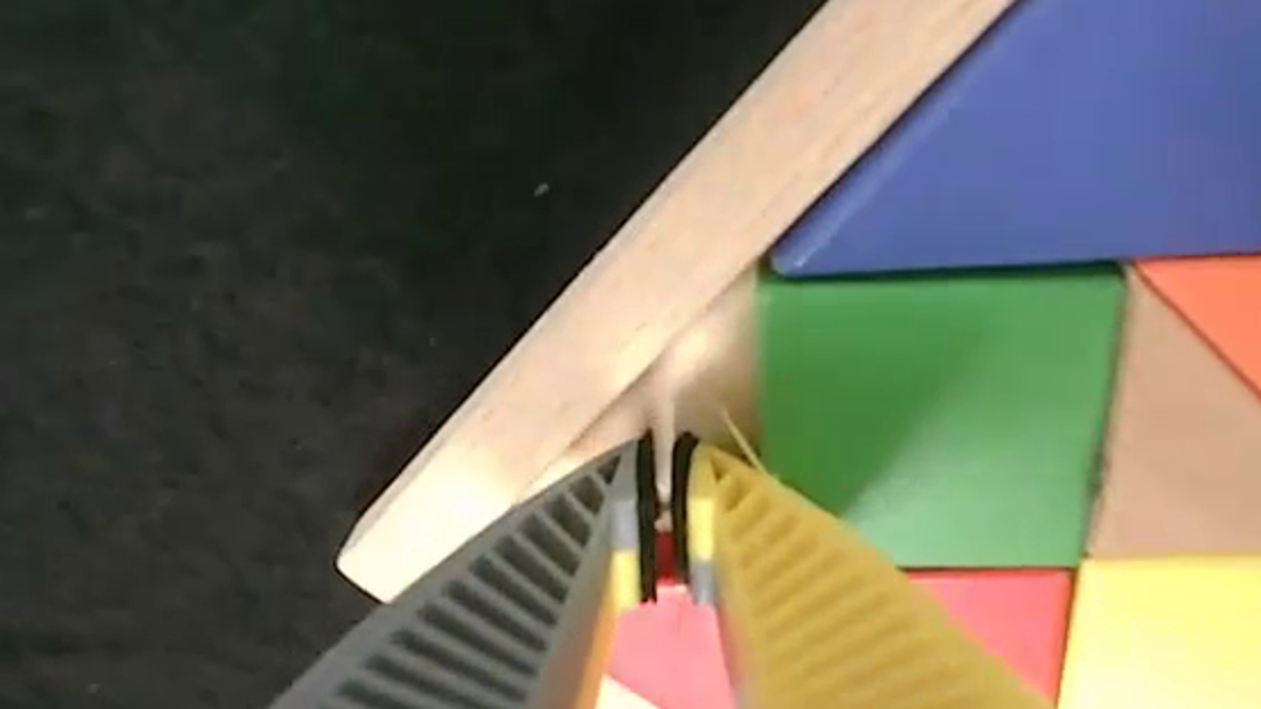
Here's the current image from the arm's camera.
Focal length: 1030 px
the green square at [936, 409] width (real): 4 cm
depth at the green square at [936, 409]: 12 cm
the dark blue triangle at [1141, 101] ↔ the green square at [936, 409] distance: 4 cm
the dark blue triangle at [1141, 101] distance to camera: 11 cm
